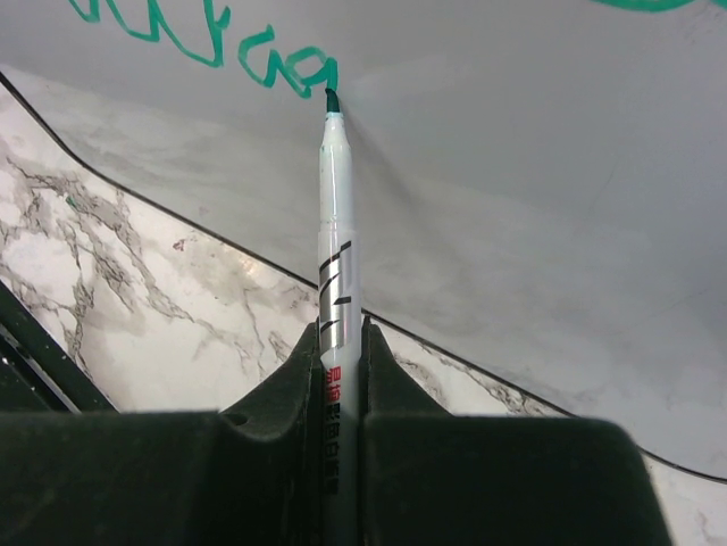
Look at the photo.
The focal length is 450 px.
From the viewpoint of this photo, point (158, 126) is 27 centimeters away.
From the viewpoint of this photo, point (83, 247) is 28 centimeters away.
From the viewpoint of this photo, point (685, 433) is 26 centimeters away.
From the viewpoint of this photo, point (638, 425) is 26 centimeters away.
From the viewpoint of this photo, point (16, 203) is 29 centimeters away.
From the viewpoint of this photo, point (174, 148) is 27 centimeters away.
